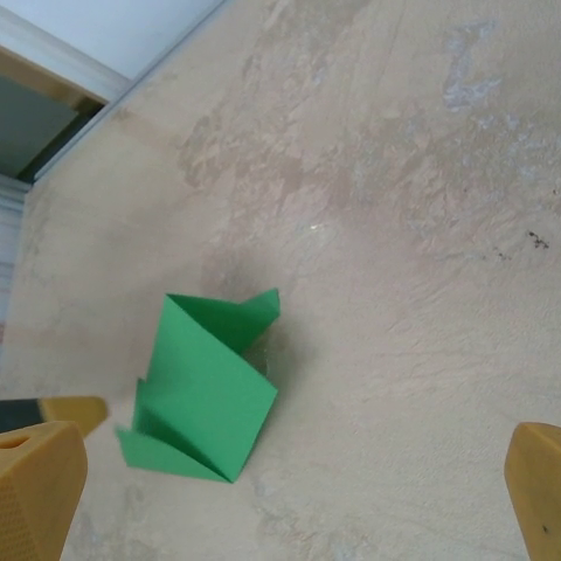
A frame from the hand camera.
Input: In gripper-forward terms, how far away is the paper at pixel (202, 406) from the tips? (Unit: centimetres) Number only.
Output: 16.7
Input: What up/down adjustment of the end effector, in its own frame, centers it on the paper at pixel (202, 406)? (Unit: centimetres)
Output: down: 14.3
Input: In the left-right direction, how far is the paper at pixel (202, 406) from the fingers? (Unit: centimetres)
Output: left: 6.3
